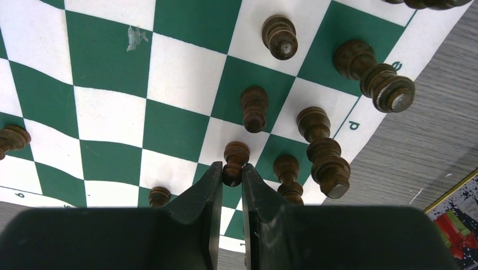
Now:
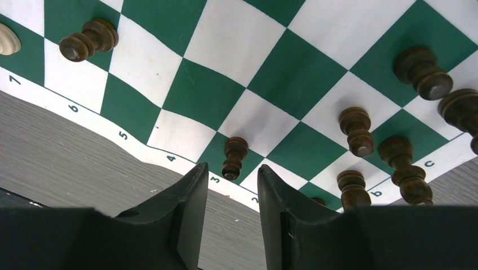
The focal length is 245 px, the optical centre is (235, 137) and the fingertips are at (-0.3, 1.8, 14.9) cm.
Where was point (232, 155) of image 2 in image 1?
[153, 204]
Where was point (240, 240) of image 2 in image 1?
out of view
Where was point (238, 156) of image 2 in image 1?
[159, 203]
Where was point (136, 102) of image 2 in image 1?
[64, 179]
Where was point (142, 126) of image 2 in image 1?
[77, 197]
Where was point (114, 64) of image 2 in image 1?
[35, 154]
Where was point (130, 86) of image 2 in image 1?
[55, 168]
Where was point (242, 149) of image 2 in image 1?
[161, 197]
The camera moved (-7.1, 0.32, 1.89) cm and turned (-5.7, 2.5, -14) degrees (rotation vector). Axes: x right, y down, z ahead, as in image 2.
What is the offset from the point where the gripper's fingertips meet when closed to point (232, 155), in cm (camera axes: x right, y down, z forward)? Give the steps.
In image 1: (153, 204)
Lens distortion: small
Without the rotation = (153, 204) rotated by (5.7, -2.5, 14) degrees = (132, 157)
Parallax in x = 132 - 232 = -100 px
Pixels from centre = 132 - 235 = -103 px
Depth = (focal length * move right - pixels from centre * move ahead) / parallax = (245 * (-7.1) - (-103) * 1.89) / (-100) = (-1739.5 - (-194.67)) / (-100) = -1544.83 / (-100) = 15.4 cm
Right of the camera = (x - centre x) * depth / focal length = (232 - 235) * 15.4 / 245 = -0.2 cm
Down from the camera = (y - centre y) * depth / focal length = (155 - 137) * 15.4 / 245 = 1.1 cm
From the fingertips = (right, down, depth) - fingertips = (-0.2, 1.1, 15.4) - (-0.3, 1.8, 14.9) = (0.1, -0.7, 0.5) cm
Between the fingers? maybe
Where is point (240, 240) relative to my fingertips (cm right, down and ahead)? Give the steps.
In image 1: out of view, so can't triangulate
Depth by eye: about 24.4 cm
Right of the camera = (x - centre x) * depth / focal length = (240 - 235) * 24.4 / 245 = 0.5 cm
Down from the camera = (y - centre y) * depth / focal length = (240 - 137) * 24.4 / 245 = 10.3 cm
From the fingertips = (right, down, depth) - fingertips = (0.5, 10.3, 24.4) - (-0.3, 1.8, 14.9) = (0.8, 8.5, 9.5) cm
Between the fingers? no
